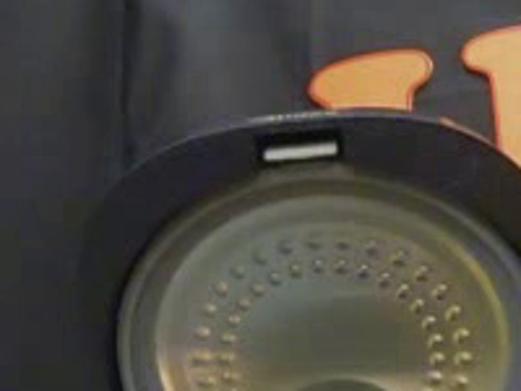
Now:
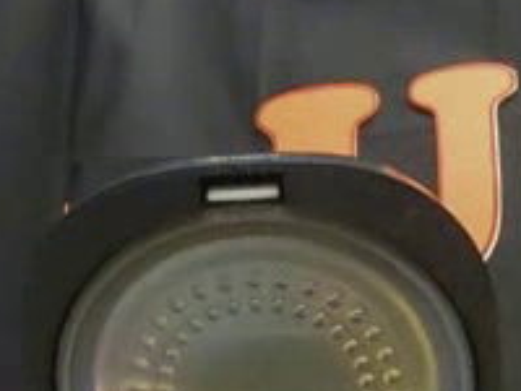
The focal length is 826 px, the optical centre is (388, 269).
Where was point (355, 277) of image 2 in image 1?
[420, 235]
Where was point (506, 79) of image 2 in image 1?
out of view
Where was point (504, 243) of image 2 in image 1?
out of view
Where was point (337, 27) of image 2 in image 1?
out of view
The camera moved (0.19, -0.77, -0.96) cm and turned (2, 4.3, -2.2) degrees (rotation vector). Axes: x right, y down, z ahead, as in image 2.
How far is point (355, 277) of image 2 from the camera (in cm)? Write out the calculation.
Same point in image 1: (420, 235)
Lens distortion: too large to triangulate
Estimated depth ~ 33.6 cm
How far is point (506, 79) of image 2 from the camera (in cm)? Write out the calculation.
Same point in image 1: out of view, so can't triangulate
Estimated depth ~ 83.5 cm
